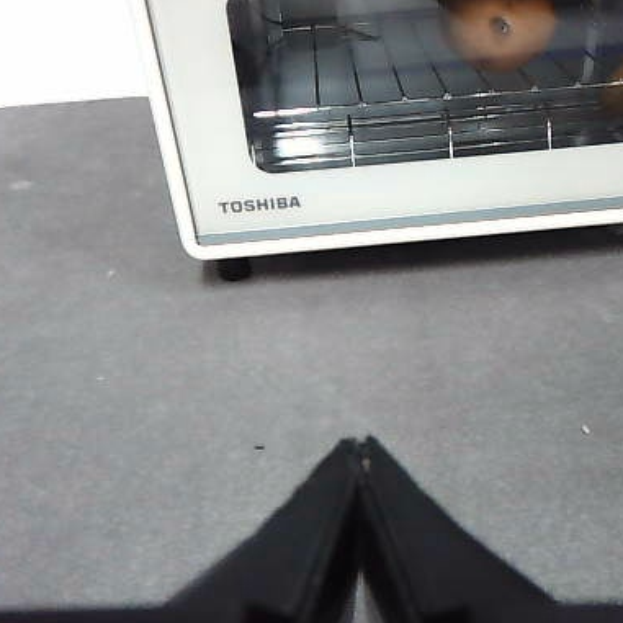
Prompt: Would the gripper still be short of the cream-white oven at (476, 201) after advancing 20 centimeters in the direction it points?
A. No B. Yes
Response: B.

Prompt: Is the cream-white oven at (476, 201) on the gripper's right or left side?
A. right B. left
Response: A.

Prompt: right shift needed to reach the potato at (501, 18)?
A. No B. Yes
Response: B.

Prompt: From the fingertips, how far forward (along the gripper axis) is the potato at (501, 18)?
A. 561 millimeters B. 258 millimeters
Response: B.

